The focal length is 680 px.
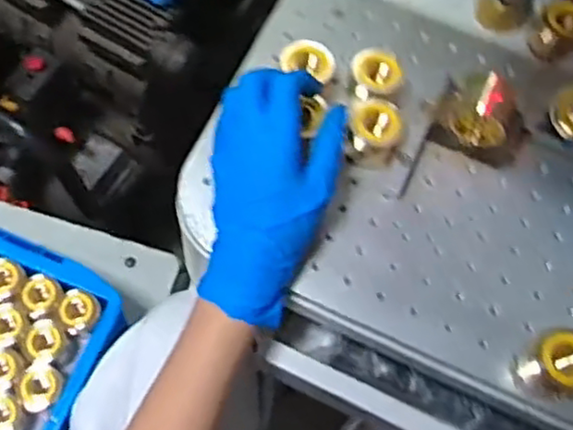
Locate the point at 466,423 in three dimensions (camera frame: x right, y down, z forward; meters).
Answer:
(0.137, 0.160, 0.531)

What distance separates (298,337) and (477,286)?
0.15 m

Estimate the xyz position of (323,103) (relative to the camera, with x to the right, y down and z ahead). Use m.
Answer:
(0.027, -0.082, 0.501)

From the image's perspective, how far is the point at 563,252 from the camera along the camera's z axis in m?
0.51

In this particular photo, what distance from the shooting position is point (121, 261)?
0.79 m

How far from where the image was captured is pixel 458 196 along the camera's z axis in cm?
52.3

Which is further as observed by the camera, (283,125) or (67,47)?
(67,47)

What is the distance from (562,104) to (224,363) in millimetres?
294

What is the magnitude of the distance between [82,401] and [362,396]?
26.8 centimetres

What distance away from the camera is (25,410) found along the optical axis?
62.2 centimetres

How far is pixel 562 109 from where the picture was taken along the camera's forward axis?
0.49 m

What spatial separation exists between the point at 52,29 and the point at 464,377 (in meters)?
0.72

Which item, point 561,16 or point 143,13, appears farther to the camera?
point 143,13

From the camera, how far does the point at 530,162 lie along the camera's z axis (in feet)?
1.75

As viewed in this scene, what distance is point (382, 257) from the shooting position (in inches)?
19.70

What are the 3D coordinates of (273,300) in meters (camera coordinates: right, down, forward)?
(-0.009, 0.056, 0.446)

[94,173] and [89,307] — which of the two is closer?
[89,307]

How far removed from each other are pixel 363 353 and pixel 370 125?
0.574 feet

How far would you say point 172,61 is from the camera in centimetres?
82.8

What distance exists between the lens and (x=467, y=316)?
0.49 metres

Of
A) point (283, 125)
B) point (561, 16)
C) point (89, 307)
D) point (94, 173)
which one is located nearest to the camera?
point (283, 125)

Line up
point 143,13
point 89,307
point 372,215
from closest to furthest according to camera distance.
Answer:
point 372,215 → point 89,307 → point 143,13

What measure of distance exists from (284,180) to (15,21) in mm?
652
